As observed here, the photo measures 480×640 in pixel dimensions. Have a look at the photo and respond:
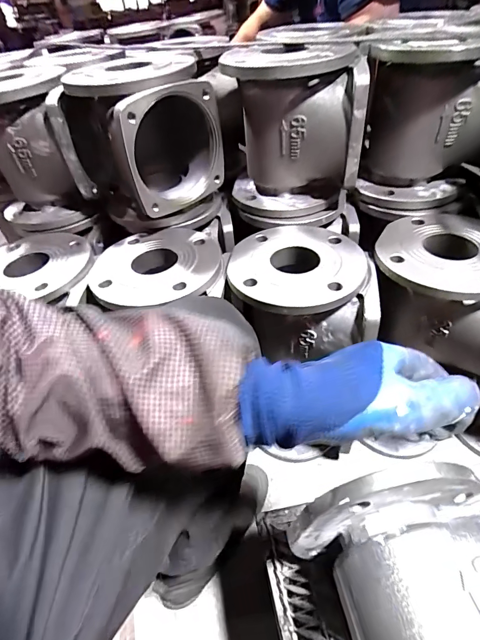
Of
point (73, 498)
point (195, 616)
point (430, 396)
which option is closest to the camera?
point (430, 396)

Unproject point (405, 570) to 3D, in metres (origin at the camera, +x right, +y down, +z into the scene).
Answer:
(0.121, 0.183, 0.269)

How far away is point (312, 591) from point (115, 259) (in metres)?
0.473

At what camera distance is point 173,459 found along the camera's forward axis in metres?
0.227

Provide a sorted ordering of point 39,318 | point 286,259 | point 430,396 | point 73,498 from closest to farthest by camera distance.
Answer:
point 430,396 < point 39,318 < point 73,498 < point 286,259

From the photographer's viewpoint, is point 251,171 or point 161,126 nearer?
point 161,126

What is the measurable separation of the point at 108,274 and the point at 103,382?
11.64 inches

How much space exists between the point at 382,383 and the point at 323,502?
0.130 metres

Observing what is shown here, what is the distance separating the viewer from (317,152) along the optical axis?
528mm

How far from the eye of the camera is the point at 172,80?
45.9cm

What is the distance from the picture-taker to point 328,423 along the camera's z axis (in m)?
0.221

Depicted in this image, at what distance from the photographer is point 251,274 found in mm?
473

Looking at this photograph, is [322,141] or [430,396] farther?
[322,141]

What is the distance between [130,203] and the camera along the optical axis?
59.7 cm

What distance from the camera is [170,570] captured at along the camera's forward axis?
460 mm

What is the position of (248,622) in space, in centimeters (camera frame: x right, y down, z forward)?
(1.2, 43.5, 53.2)

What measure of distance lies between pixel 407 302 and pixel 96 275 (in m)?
0.422

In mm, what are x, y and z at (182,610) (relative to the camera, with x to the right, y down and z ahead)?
(-85, 429, 546)

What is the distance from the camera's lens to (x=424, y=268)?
0.443 metres

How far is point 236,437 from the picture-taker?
8.68 inches

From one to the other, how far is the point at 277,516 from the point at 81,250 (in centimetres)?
46.1

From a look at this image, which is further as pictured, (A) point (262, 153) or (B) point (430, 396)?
(A) point (262, 153)

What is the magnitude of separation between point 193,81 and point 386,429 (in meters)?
0.471
